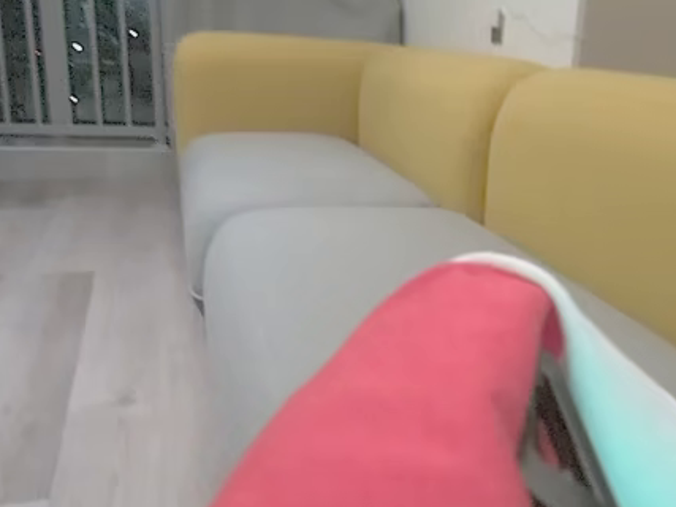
- nearest pick (point (18, 173), point (91, 371)): point (91, 371)
- nearest pick (point (64, 72), point (34, 465)): point (34, 465)
- nearest pick (point (143, 75), point (520, 122)): point (520, 122)
- depth reading for point (121, 319): 2.06m
- estimated 3D distance, point (520, 122) to point (91, 371): 1.03m
- distance between point (143, 75) and point (18, 173): 0.68m
